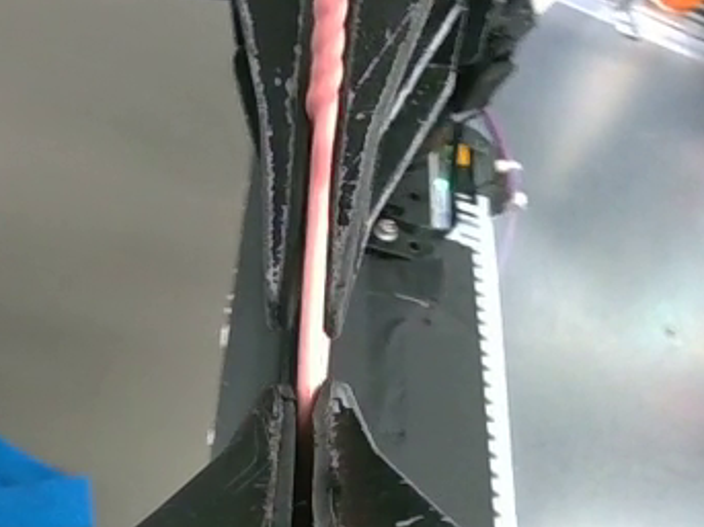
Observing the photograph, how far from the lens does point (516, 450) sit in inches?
17.81

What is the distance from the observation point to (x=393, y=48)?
14.6cm

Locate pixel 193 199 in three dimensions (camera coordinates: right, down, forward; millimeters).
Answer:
(-91, -36, 457)

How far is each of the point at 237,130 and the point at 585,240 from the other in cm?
26.1

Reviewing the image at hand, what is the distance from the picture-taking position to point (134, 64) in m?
0.495

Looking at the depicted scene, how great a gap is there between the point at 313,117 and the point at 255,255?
31.1cm

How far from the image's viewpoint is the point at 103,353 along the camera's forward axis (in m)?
0.380

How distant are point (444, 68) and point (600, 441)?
1.147 feet

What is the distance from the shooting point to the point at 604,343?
532 millimetres

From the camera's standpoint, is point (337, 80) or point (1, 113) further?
point (1, 113)

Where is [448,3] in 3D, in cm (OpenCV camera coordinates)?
(2.1, -5.7, 17.9)

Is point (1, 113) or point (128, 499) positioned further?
point (1, 113)

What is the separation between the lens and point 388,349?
452 millimetres

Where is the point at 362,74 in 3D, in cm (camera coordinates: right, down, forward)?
(0.2, -3.4, 14.7)

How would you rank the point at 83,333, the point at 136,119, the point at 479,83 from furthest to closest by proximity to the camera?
the point at 136,119, the point at 479,83, the point at 83,333

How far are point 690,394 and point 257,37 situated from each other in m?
0.479

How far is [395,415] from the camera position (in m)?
0.430

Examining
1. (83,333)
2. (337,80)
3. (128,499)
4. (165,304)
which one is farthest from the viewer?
(165,304)

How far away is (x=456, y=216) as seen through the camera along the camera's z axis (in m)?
0.540

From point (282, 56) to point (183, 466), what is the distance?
0.266 meters

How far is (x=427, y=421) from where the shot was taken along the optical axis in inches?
17.20

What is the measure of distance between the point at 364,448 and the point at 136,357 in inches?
11.79

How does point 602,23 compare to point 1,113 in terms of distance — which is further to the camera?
point 602,23
